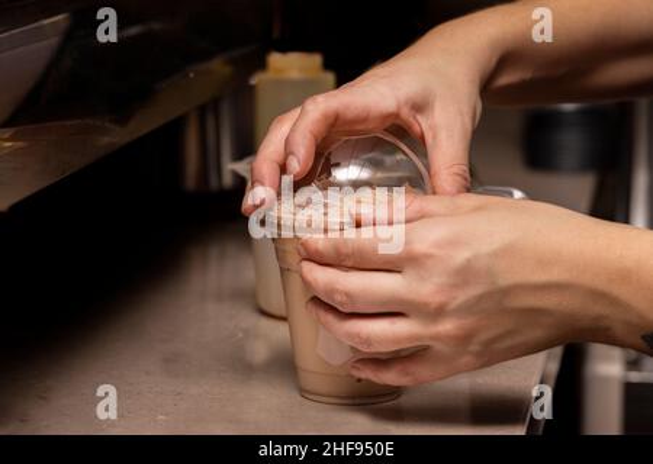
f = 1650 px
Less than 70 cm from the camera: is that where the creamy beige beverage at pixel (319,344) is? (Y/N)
N
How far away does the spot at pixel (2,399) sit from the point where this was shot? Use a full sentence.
Relative to the camera, the spot at pixel (2,399) sits at a depth of 99.4 cm.
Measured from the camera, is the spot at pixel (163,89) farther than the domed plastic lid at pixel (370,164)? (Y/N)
Y
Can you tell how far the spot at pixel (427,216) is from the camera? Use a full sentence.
The spot at pixel (427,216) sits 92.1 cm from the camera.
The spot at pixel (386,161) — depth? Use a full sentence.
From where the picture was taken, the spot at pixel (386,161) is about 103.1 cm away.
